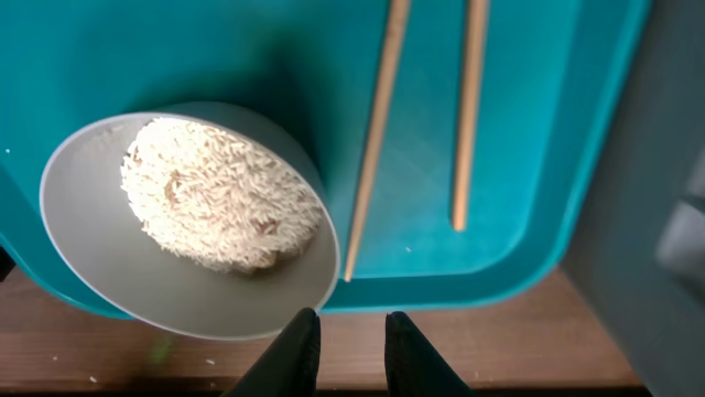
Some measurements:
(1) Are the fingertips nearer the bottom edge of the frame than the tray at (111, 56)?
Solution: Yes.
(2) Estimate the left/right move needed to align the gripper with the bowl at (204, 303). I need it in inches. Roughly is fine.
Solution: 3 inches left.
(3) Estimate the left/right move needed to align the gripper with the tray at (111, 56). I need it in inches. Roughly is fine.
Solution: 4 inches left.
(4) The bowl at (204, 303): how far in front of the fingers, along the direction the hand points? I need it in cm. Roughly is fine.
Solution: 8 centimetres.
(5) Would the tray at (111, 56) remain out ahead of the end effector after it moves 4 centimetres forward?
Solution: Yes.
